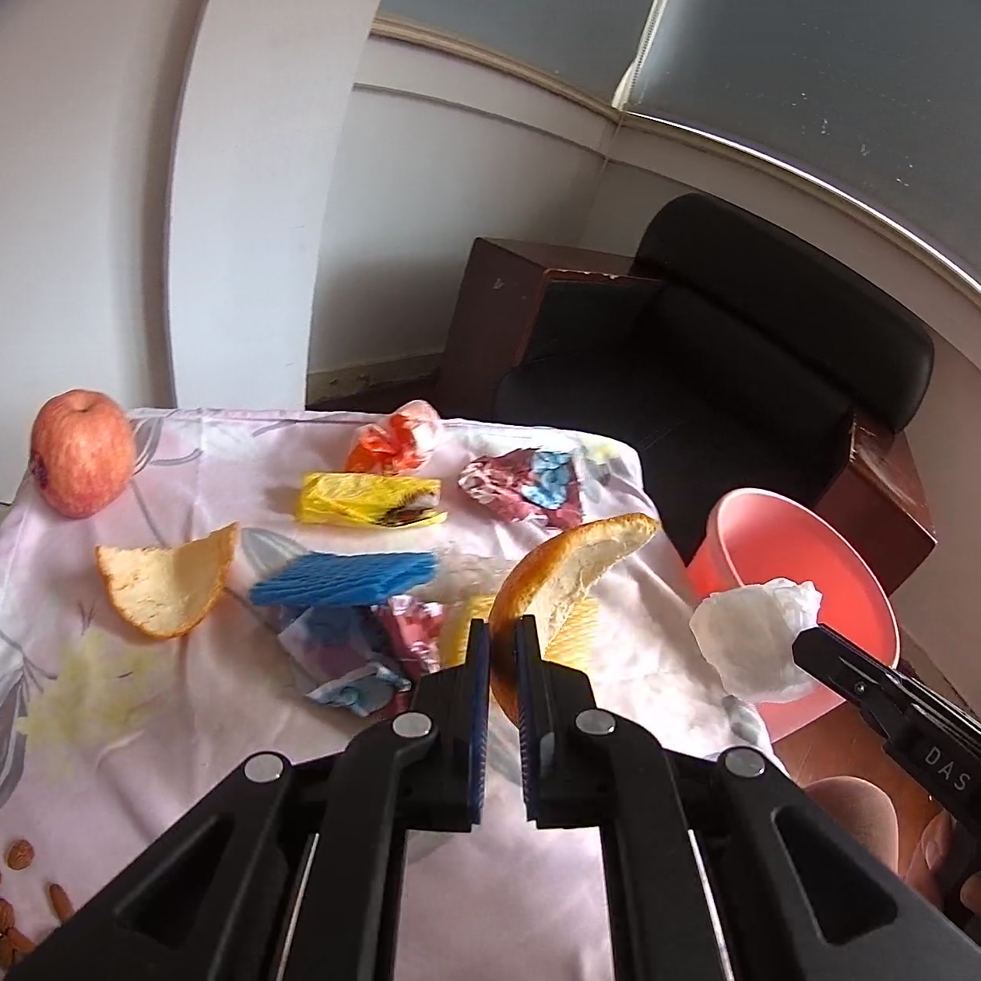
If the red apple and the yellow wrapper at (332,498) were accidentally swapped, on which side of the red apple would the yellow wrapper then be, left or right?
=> left
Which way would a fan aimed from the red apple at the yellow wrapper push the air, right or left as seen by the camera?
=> right
